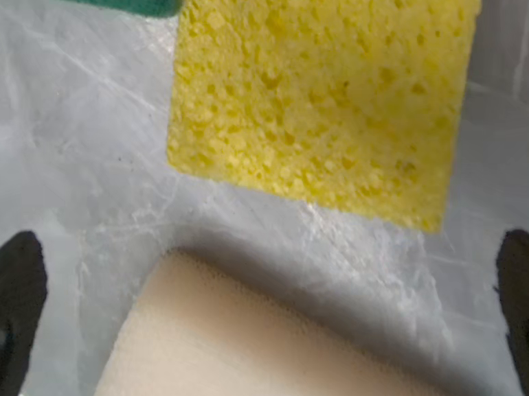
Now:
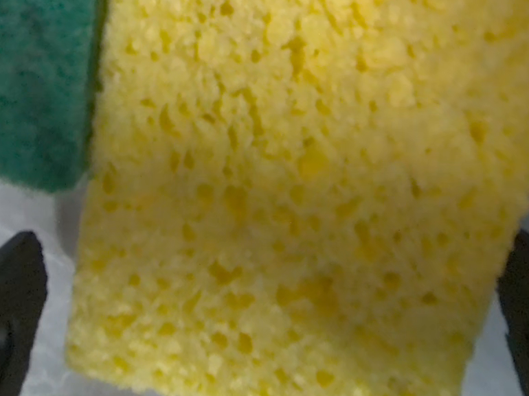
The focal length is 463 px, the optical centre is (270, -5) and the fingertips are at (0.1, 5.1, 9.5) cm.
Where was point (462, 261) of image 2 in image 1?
[437, 56]
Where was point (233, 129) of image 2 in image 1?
out of view
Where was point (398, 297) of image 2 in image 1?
[395, 90]
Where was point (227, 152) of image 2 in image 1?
out of view
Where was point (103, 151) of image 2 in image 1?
out of view
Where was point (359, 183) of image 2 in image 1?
[357, 0]
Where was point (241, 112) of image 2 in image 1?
out of view
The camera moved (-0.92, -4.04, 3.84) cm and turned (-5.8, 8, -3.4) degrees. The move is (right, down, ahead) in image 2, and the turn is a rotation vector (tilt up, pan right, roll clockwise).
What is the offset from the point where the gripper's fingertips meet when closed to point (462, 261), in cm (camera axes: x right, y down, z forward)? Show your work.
Same point in image 1: (437, 56)
Lens distortion: small
Corrected for the turn = (437, 56) rotated by (5.8, -8, 3.4) degrees = (364, 15)
Shift in y = 15 − 261 = -246 px
Pixels from centre = 15 − (-5) = 20 px
Depth = (focal length × move down − pixels from centre × move ahead) ÷ shift = (463 × (-4.04) − 20 × 3.84) ÷ (-246) = (-1870.52 − 76.8) ÷ (-246) = -1947.32 ÷ (-246) = 7.9 cm
Right of the camera ≈ 3.3 cm
Down from the camera ≈ 4.3 cm
From the fingertips = (right, down, depth) − fingertips = (3.3, 4.3, 7.9) − (0.1, 5.1, 9.5) = (3.2, -0.8, -1.6) cm
Is that point where the fingertips would close? maybe
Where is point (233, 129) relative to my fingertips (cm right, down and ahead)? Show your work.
Same point in image 1: out of view, so can't triangulate
Depth by eye ≈ 7.8 cm
Right of the camera ≈ -0.6 cm
Down from the camera ≈ 2.1 cm
From the fingertips = (right, down, depth) − fingertips = (-0.6, 2.1, 7.8) − (0.1, 5.1, 9.5) = (-0.7, -3.0, -1.7) cm
Is that point where the fingertips would close? no
